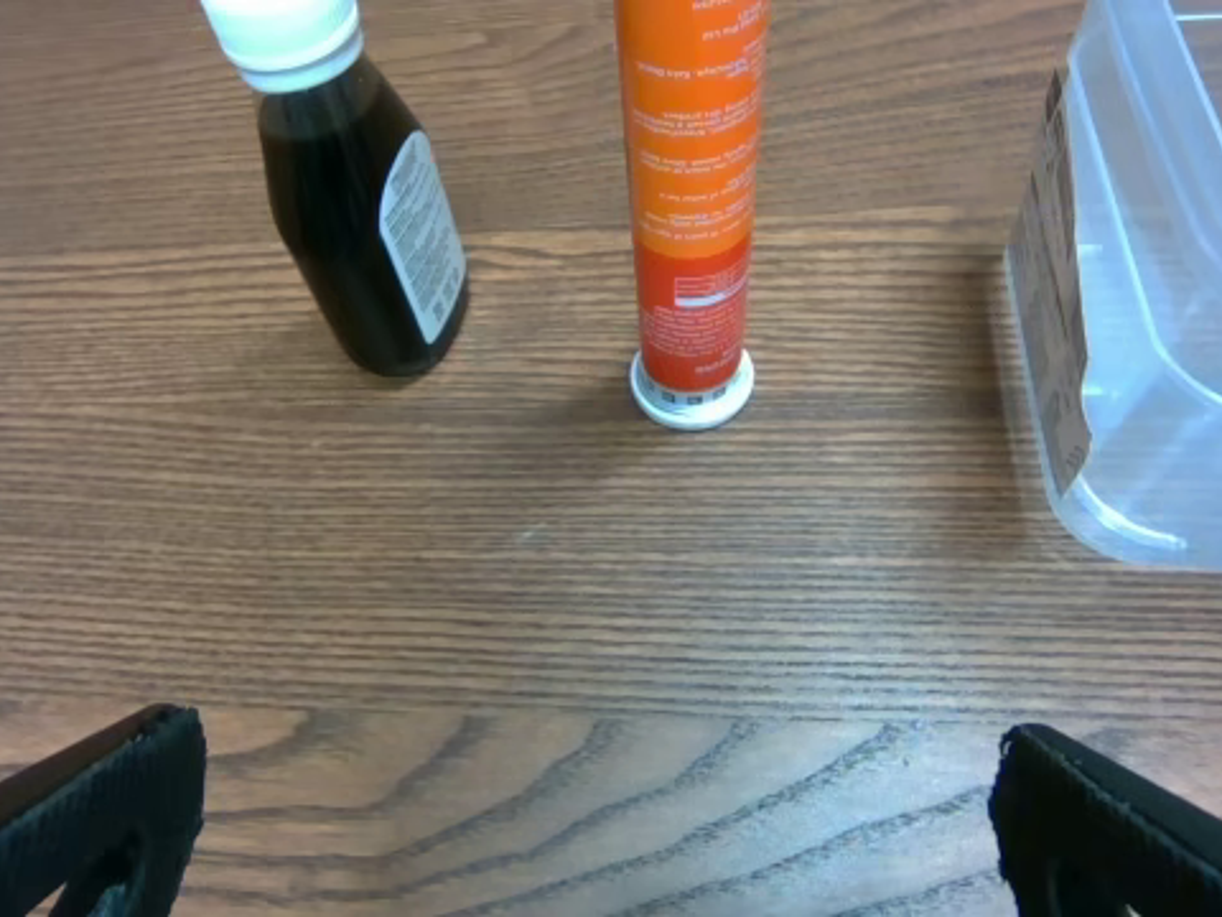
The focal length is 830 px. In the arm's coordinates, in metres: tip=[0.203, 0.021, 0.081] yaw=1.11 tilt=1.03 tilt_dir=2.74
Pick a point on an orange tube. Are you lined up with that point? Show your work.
Orange tube: at (691, 42)
Where the gripper would land, going straight down: (630, 862)
Gap right in the picture ≈ 0.018 m
Gap up in the picture ≈ 0.110 m
Picture right, in the arm's axes = (cos(yaw), sin(yaw)) = (cos(1.11), sin(1.11)) = (0.445, 0.896)
Picture up, in the arm's axes = (-sin(yaw), cos(yaw)) = (-0.896, 0.445)
Move = gap right * picture right + gap up * picture up = 0.018 * (0.445, 0.896) + 0.110 * (-0.896, 0.445) = (-0.091, 0.065) m
New position = tip + move = (0.203, 0.021) + (-0.091, 0.065) = (0.112, 0.086) m
Distance to move = sqrt((-0.091)^2 + 0.065^2) = 0.112 m
Lined up (within 0.02 m)? 0.112 >= 0.02, so no
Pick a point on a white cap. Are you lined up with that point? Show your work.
White cap: at (283, 52)
Where the gripper would land, going straight down: (630, 862)
Gap right in the picture ≈ -0.064 m
Gap up in the picture ≈ 0.139 m
Picture right, in the arm's axes = (cos(yaw), sin(yaw)) = (cos(1.11), sin(1.11)) = (0.445, 0.896)
Picture up, in the arm's axes = (-sin(yaw), cos(yaw)) = (-0.896, 0.445)
Move = gap right * picture right + gap up * picture up = -0.064 * (0.445, 0.896) + 0.139 * (-0.896, 0.445) = (-0.153, 0.005) m
New position = tip + move = (0.203, 0.021) + (-0.153, 0.005) = (0.050, 0.026) m
Distance to move = sqrt((-0.153)^2 + 0.005^2) = 0.153 m
Lined up (within 0.02 m)? 0.153 >= 0.02, so no
